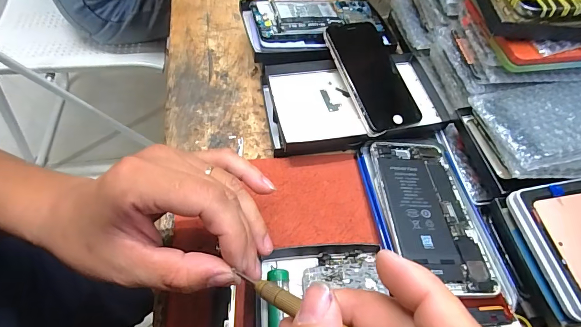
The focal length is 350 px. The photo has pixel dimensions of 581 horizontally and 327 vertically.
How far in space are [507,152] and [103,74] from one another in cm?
134.2

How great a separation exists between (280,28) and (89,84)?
1123 mm

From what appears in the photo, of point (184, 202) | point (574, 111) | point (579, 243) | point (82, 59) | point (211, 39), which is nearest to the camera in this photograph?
point (184, 202)

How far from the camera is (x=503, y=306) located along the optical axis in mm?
256

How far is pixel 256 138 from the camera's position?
0.37 meters

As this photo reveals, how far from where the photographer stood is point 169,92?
0.39m

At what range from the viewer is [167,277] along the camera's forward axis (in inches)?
7.75

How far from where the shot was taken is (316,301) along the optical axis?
0.14 m

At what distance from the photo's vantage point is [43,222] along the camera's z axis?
0.729 feet

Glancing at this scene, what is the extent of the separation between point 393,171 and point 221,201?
196mm

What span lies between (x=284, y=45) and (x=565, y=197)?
301 millimetres

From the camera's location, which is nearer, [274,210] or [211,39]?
[274,210]

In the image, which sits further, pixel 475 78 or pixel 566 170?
pixel 475 78

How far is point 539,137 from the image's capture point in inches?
11.08

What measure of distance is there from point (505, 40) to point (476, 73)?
46 millimetres

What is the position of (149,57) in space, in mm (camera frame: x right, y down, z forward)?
(-324, -245, 818)

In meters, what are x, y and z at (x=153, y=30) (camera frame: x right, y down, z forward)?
(-0.302, -0.295, 0.786)

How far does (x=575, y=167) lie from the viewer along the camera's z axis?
0.28 meters

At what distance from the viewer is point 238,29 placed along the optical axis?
453mm

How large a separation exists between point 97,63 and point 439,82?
0.74 metres

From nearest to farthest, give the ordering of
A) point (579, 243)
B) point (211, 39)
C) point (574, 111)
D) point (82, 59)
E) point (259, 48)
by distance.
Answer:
point (579, 243) → point (574, 111) → point (259, 48) → point (211, 39) → point (82, 59)

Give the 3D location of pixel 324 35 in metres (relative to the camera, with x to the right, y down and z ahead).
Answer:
(0.038, -0.143, 0.385)

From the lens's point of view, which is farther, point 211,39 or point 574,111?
point 211,39
